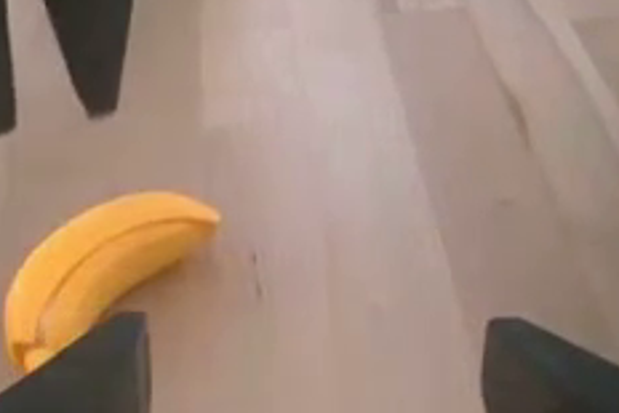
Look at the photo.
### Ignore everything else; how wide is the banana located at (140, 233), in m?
approx. 0.034 m

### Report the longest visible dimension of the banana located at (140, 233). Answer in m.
approx. 0.082 m

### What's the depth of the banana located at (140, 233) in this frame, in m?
approx. 0.327 m

